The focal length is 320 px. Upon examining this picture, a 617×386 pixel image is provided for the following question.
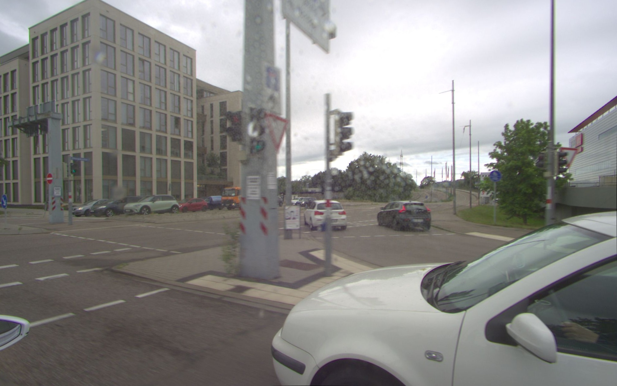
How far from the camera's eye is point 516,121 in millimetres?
26522

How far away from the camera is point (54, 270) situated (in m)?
6.84

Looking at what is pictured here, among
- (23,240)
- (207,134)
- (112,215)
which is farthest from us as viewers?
(207,134)

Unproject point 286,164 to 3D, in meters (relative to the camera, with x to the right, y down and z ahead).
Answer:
(-0.88, -1.27, 12.17)

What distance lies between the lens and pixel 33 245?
9717 mm

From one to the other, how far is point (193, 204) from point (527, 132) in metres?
30.1

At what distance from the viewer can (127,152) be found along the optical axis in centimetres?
4509

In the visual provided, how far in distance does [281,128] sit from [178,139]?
171 ft

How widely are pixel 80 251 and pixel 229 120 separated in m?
6.69

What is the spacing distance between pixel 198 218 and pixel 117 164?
30.7 metres

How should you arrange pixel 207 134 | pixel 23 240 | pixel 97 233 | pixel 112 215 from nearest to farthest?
pixel 23 240, pixel 97 233, pixel 112 215, pixel 207 134

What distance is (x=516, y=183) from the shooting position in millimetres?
25349

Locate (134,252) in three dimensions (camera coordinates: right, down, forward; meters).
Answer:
(-4.98, 1.48, 9.01)

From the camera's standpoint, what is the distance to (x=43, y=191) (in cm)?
4789

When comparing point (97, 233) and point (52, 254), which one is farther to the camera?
point (97, 233)

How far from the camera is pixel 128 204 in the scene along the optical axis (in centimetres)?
2358

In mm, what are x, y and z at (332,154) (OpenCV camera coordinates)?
(459, -832, 6179)

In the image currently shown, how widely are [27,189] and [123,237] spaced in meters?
55.5

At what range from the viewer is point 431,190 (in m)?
79.9

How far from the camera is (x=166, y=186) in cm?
5103

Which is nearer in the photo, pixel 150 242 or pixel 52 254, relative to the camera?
pixel 52 254

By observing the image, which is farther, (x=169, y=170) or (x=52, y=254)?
(x=169, y=170)

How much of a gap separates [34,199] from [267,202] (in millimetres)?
60315
